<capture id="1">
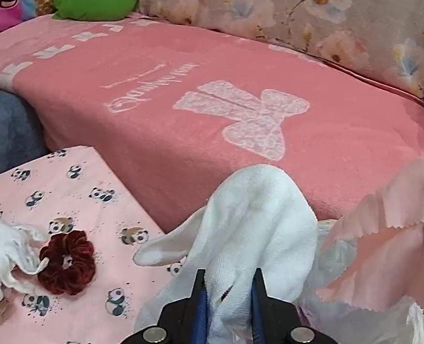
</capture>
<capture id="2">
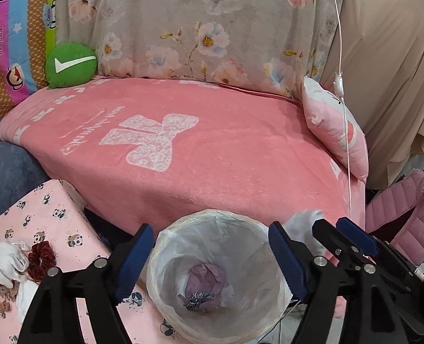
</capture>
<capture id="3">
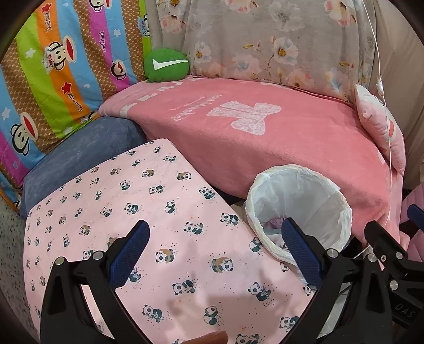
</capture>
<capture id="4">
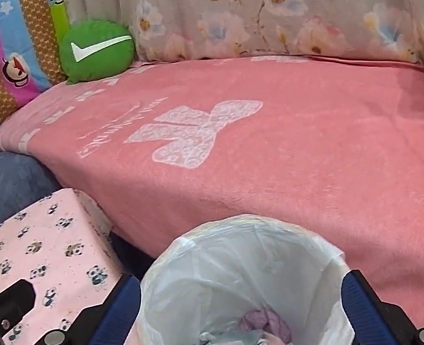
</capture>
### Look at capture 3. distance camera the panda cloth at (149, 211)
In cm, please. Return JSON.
{"answer_cm": 31.6}

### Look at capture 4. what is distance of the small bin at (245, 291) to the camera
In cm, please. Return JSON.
{"answer_cm": 45.0}

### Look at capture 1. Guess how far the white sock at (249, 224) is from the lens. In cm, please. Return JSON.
{"answer_cm": 11.8}

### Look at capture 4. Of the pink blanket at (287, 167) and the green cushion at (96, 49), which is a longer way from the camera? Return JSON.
{"answer": "green cushion"}

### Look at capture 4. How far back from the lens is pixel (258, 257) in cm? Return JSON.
{"answer_cm": 41.3}

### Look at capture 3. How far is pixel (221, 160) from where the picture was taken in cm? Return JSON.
{"answer_cm": 50.5}

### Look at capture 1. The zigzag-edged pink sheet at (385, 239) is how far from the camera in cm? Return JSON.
{"answer_cm": 12.9}

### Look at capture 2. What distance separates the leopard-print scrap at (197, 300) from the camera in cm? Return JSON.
{"answer_cm": 37.6}

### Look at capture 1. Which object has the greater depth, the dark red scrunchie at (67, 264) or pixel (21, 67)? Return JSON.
{"answer": "pixel (21, 67)"}

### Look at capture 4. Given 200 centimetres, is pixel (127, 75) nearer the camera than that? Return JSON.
{"answer": true}

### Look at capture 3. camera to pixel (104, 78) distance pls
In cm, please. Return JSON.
{"answer_cm": 70.6}

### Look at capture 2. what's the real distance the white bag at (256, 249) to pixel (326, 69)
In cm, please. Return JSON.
{"answer_cm": 79.8}

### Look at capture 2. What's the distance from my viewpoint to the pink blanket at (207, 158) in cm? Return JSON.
{"answer_cm": 43.2}

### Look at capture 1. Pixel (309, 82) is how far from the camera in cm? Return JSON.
{"answer_cm": 72.2}

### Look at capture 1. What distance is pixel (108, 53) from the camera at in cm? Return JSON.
{"answer_cm": 69.4}

